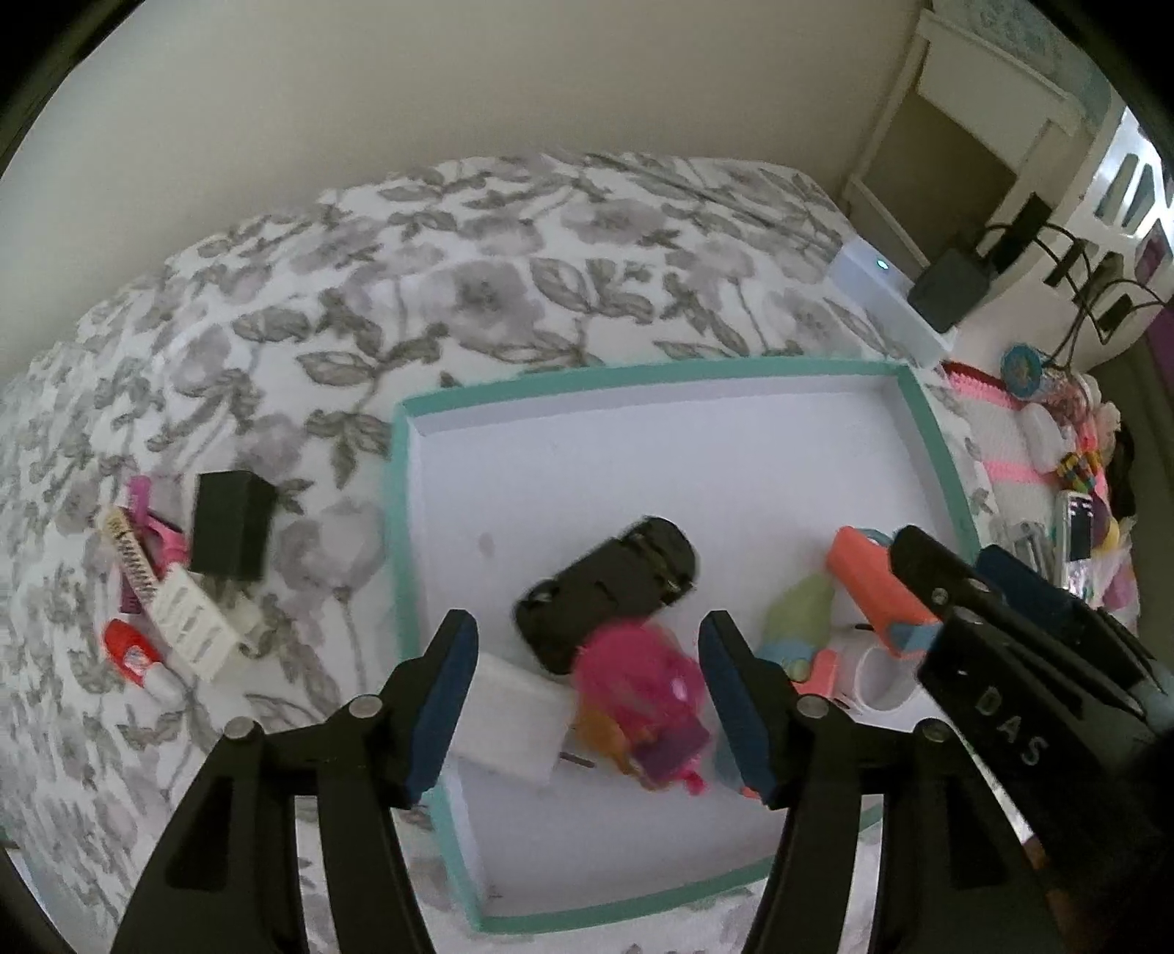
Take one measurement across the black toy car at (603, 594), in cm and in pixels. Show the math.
True size ≈ 7.2 cm
Edge pixels: (529, 645), (686, 538)
Size in pixels = √((686 - 529)² + (645 - 538)²) = 190 px
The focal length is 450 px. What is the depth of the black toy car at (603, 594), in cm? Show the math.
Depth = focal length × true size / size in pixels = 450 × 7.2 / 190 = 17.1 cm
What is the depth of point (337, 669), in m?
0.170
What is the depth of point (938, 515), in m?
0.206
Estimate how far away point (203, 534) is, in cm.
15.9
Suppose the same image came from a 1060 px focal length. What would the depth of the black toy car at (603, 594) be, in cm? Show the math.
Depth = focal length × true size / size in pixels = 1060 × 7.2 / 190 = 40.2 cm
